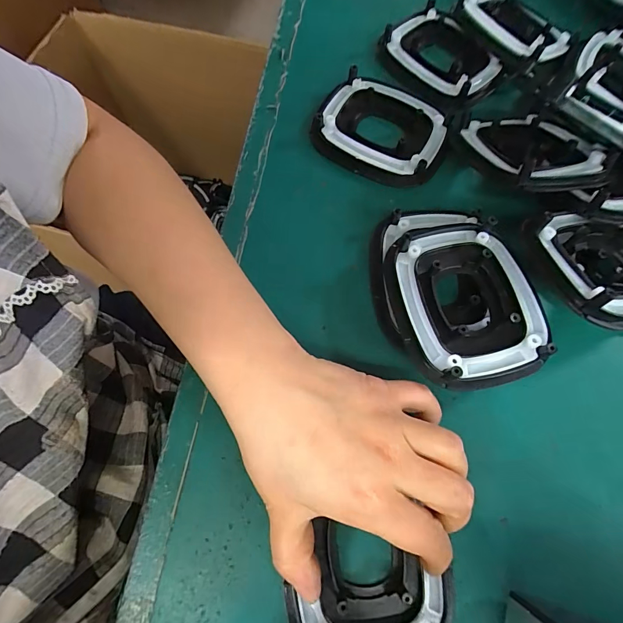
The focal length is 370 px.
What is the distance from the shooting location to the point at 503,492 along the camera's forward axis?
23.0 centimetres

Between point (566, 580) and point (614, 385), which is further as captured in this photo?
point (614, 385)

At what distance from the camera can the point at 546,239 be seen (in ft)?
0.790

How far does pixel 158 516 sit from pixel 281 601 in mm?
85

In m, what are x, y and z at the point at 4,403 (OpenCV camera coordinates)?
(-0.168, 0.050, 0.204)

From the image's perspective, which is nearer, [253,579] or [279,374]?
[279,374]

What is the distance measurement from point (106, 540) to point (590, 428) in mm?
376

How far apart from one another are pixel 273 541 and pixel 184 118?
107.4 centimetres

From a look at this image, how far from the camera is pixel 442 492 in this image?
180 mm

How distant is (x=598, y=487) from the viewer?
0.231 metres

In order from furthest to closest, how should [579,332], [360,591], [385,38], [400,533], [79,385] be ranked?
[385,38]
[579,332]
[79,385]
[360,591]
[400,533]

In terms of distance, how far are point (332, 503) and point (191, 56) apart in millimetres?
929

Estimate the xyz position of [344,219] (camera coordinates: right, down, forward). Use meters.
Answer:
(0.026, -0.071, 0.289)

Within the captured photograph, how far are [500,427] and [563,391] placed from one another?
52mm

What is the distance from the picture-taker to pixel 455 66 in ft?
1.069

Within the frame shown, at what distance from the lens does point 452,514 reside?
182mm

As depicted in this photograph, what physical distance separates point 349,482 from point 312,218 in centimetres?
19.4

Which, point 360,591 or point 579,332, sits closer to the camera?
point 360,591

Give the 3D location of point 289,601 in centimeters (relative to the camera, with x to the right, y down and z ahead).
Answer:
(-1.2, 15.9, 20.5)

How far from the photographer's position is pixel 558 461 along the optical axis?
23.7cm

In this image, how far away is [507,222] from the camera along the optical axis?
29.1 centimetres

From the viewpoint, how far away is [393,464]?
183 millimetres

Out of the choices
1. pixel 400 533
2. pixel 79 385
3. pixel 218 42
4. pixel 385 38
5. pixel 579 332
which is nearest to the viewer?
pixel 400 533
